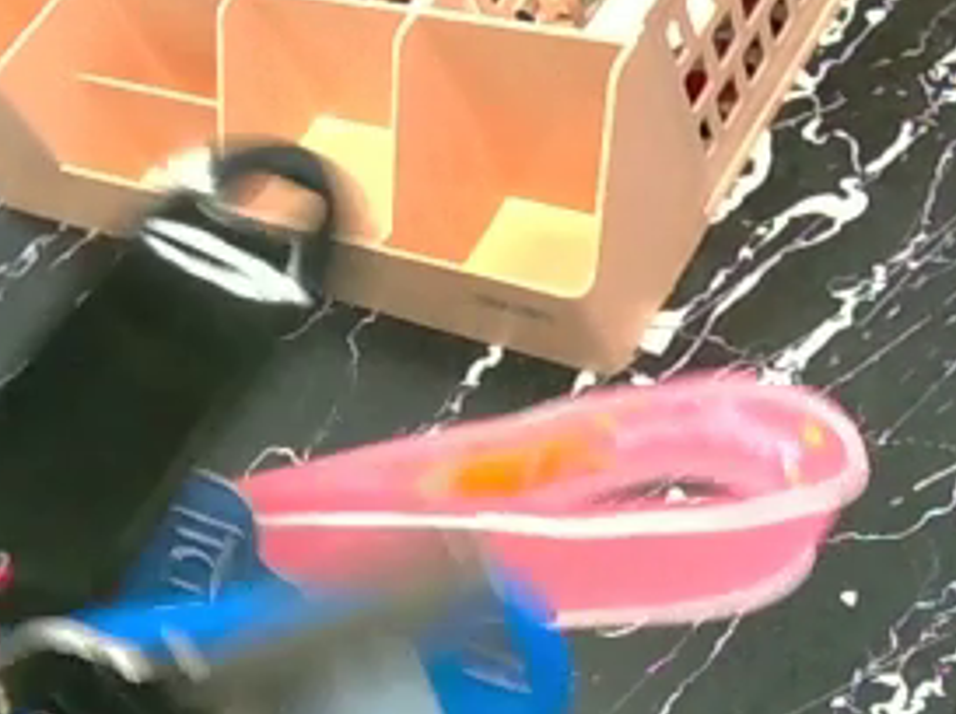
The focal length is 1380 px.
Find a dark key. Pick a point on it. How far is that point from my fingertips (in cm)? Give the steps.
Where the fingertips would meet: pixel (543, 693), depth ~ 14.9 cm
Dark key: pixel (61, 481), depth ~ 12.2 cm
Forward = object depth - fingertip depth = 12.2 - 14.9 = -2.7 cm
Right of the fingertips ~ -4.1 cm
Down from the fingertips ~ -2.2 cm
Total distance = sqrt(forward**2 + right**2 + down**2) = sqrt((-2.7)**2 + (-4.1)**2 + (-2.2)**2) = 5.4 cm
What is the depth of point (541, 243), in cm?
49.5
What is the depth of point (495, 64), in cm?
44.3
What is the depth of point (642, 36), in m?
0.408
